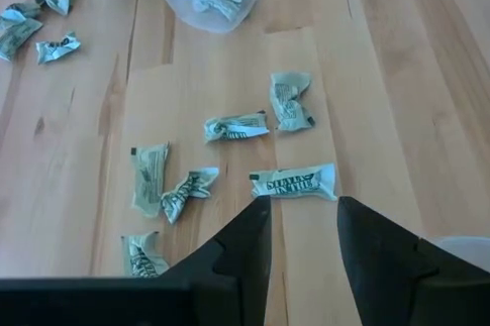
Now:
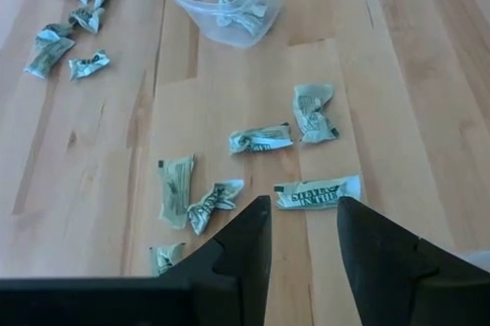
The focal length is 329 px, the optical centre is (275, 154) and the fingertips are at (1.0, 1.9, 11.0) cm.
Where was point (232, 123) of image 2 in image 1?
[208, 110]
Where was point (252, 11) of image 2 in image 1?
out of view
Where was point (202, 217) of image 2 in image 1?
[176, 205]
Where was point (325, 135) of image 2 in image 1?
[302, 124]
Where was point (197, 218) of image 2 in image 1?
[171, 206]
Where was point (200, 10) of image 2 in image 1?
out of view
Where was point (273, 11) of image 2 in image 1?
out of view
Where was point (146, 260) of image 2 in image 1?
[118, 249]
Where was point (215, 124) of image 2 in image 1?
[190, 111]
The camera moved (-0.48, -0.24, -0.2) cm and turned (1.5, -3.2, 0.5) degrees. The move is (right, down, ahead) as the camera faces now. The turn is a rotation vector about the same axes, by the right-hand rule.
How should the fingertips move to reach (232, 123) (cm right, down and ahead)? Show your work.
In image 1: (208, 110)
Lens distortion: small
Without the rotation = (208, 110) rotated by (-1.5, 3.2, -0.5) degrees = (227, 120)
Parallax in x = 227 - 232 = -5 px, too small to triangulate
Depth by eye ≈ 29.6 cm
Right of the camera = (x - centre x) * depth / focal length = (232 - 275) * 29.6 / 329 = -3.9 cm
Down from the camera = (y - centre y) * depth / focal length = (123 - 154) * 29.6 / 329 = -2.8 cm
From the fingertips = (right, down, depth) - fingertips = (-3.9, -2.8, 29.6) - (1.0, 1.9, 11.0) = (-4.9, -4.7, 18.6) cm
Would the fingertips close on that exact spot? no
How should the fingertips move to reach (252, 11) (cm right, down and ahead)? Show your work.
In image 1: out of view, so can't triangulate
Depth by eye ≈ 28.7 cm
Right of the camera = (x - centre x) * depth / focal length = (252 - 275) * 28.7 / 329 = -2.0 cm
Down from the camera = (y - centre y) * depth / focal length = (11 - 154) * 28.7 / 329 = -12.5 cm
From the fingertips = (right, down, depth) - fingertips = (-2.0, -12.5, 28.7) - (1.0, 1.9, 11.0) = (-3.0, -14.4, 17.7) cm
Would the fingertips close on that exact spot? no
